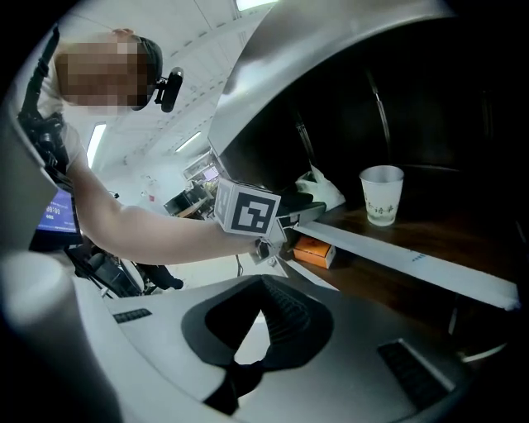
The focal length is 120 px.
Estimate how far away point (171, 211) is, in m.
2.44
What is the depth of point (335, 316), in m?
0.05
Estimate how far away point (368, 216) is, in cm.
18.3
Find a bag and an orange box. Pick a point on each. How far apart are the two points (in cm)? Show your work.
Bag: at (323, 190), depth ≈ 25.3 cm
Orange box: at (314, 250), depth ≈ 42.3 cm
Difference across the image ≈ 19.8 cm
Depth difference = 42.3 − 25.3 = 17.0 cm
Total distance = √(difference across the image² + depth difference²) = √(19.8² + 17.0²) = 26.1 cm
